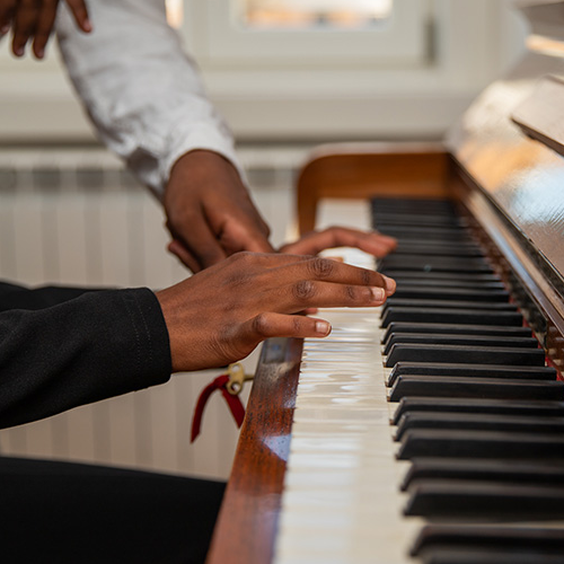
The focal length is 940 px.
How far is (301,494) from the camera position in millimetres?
509

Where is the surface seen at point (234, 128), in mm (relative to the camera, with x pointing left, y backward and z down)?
(107, -2100, -343)

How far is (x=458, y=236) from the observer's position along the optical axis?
1.13 meters

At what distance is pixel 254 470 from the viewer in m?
0.55

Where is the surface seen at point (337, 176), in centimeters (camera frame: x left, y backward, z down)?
(-8, -140, -16)

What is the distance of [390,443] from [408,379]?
9cm

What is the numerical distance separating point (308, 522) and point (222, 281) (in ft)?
0.98

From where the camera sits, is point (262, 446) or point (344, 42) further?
point (344, 42)

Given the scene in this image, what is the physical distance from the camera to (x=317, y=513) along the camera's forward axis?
1.60 ft

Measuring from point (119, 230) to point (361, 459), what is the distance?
161cm

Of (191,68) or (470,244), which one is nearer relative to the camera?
(470,244)

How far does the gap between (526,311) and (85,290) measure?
58 centimetres

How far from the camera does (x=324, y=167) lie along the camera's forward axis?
1.39m

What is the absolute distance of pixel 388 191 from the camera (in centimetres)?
140

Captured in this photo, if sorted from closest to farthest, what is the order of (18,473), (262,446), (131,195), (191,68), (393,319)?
(262,446)
(393,319)
(18,473)
(191,68)
(131,195)

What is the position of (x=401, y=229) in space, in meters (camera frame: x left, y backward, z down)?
(-0.15, -1.16, -0.06)

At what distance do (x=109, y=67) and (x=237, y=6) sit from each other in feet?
3.45

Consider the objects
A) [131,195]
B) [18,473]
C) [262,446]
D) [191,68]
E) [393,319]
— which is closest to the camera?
[262,446]

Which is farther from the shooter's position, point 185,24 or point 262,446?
point 185,24

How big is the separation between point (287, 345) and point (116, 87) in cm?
62

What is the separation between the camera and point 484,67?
7.17 ft

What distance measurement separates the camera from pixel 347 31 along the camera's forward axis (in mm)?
2261

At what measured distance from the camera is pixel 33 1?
3.43 ft
